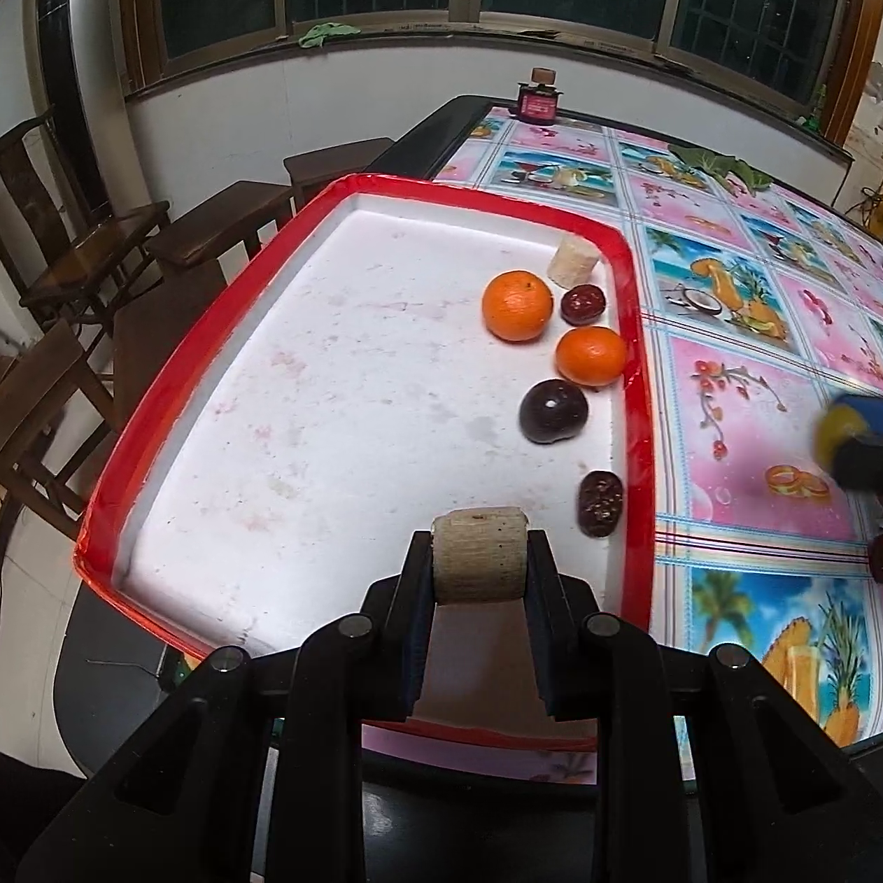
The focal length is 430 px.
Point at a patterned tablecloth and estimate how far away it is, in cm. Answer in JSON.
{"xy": [743, 392], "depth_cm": 22.8}
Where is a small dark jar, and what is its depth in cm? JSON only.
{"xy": [538, 99], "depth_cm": 47.9}
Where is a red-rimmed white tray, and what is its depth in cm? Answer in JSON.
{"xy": [163, 392], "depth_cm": 15.2}
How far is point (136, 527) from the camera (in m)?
0.14
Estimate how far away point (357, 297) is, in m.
0.23
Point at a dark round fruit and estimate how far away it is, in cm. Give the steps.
Position in the image: (553, 410)
Opposite edges: (518, 411), (588, 411)
Size in pixels = 588 - 518 = 70 px
Physical size ~ 3.0 cm
Distance = focal length * physical size / size in pixels = 430 * 3.0 / 70 = 18.4 cm
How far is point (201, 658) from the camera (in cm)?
9.6
